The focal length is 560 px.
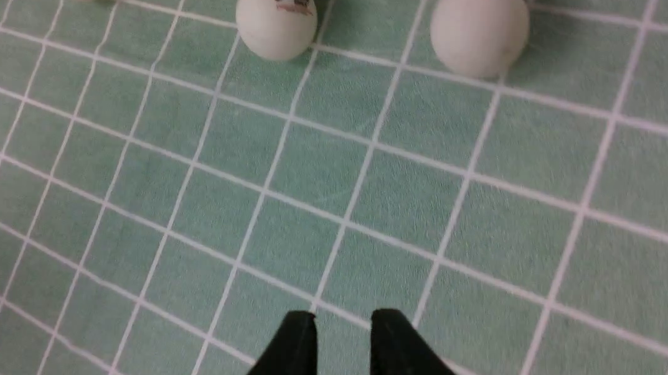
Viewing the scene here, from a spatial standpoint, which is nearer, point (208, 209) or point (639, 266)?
point (639, 266)

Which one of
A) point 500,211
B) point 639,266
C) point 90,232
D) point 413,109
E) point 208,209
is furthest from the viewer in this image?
point 90,232

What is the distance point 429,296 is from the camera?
25.5 cm

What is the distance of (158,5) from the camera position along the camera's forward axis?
34.4cm

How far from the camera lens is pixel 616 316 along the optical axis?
0.751ft

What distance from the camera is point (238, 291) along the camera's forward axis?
0.950 ft

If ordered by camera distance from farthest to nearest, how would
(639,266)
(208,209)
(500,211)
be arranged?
(208,209) > (500,211) > (639,266)

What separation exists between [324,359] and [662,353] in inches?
5.56

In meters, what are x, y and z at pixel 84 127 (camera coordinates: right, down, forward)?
(-0.154, -0.037, 0.348)

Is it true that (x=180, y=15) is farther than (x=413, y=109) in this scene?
Yes

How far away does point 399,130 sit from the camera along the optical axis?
275mm

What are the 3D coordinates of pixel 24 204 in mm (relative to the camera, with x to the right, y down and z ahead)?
(-195, 11, 353)

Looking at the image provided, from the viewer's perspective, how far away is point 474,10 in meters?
0.235

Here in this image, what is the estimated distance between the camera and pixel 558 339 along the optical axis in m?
0.234

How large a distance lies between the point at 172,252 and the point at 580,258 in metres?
0.204

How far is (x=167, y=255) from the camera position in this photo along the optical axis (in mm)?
309

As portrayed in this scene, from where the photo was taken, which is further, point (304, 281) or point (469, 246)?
point (304, 281)

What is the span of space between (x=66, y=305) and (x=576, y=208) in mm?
279

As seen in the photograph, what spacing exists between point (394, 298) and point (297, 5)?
0.146 metres

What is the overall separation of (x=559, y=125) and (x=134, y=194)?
22.8 cm

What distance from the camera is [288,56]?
0.943 feet

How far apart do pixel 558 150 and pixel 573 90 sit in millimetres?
28

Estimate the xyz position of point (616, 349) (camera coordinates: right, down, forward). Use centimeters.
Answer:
(11.2, 6.5, 22.6)
